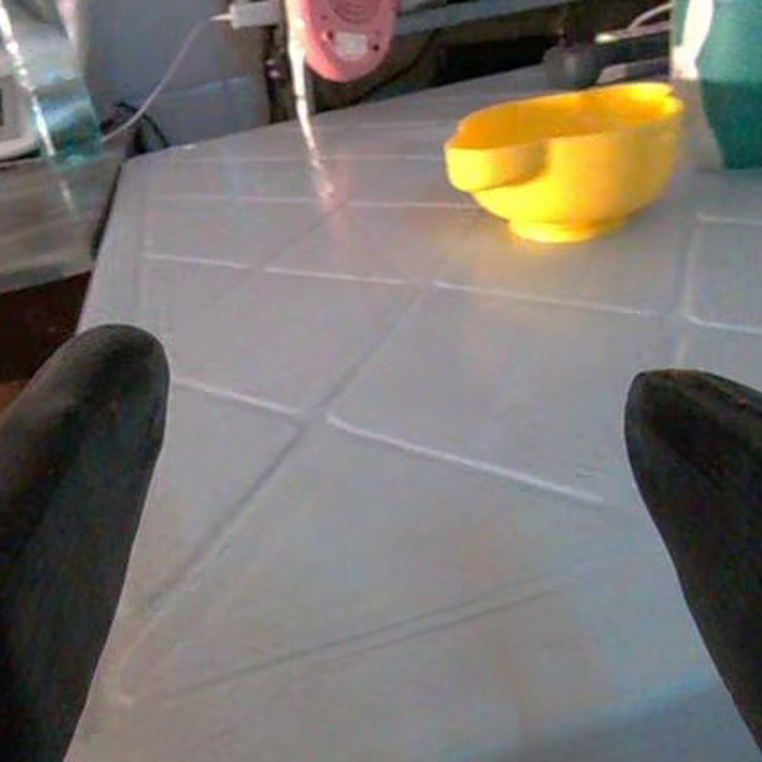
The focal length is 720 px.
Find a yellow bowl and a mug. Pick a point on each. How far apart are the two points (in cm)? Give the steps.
Yellow bowl: pixel (558, 164), depth ≈ 30.7 cm
Mug: pixel (752, 41), depth ≈ 35.1 cm
Gap in the image plane ≈ 12.9 cm
Depth gap = 35.1 - 30.7 = 4.4 cm
Total distance = sqrt(gap in the image plane^2 + depth gap^2) = sqrt(12.9^2 + 4.4^2) = 13.6 cm
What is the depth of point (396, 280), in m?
0.342
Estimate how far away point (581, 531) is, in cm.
18.2
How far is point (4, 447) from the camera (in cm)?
6.9
